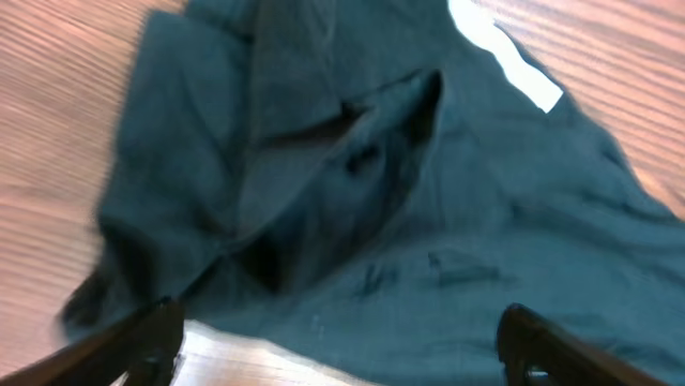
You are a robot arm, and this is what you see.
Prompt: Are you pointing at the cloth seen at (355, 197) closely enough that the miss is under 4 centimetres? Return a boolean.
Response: True

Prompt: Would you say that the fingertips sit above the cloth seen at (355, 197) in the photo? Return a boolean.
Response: False.

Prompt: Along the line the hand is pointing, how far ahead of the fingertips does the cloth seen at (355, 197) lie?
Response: 12.5 centimetres.

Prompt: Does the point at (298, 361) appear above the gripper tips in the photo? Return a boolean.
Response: False.

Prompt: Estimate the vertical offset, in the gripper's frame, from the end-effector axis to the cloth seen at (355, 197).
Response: Down 2.7 centimetres.

